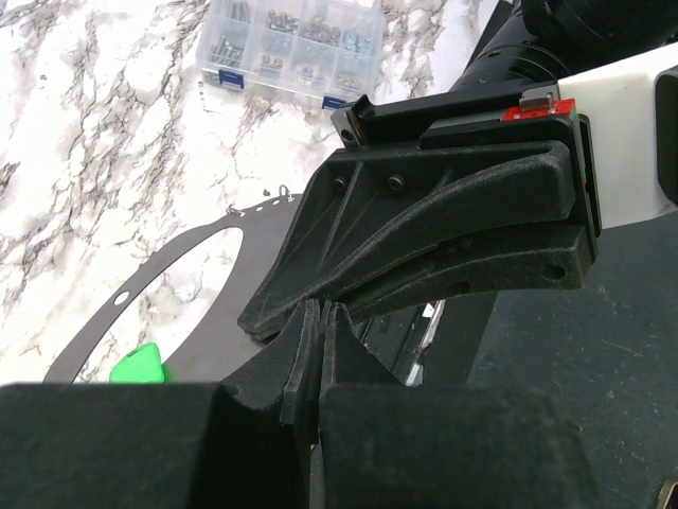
camera to pixel (638, 391) distance pls
Answer in a sentence.
Answer:
Seen from the camera, pixel (638, 391) lies at a depth of 0.493 metres.
Does pixel (576, 211) fall at a range of less than 0.2 metres from the camera? Answer yes or no.
Answer:
yes
Which lies at a shorter distance from the camera: pixel (489, 316) or pixel (540, 150)? Answer in a sentence.
Answer:
For pixel (489, 316) versus pixel (540, 150), closer to the camera is pixel (540, 150).
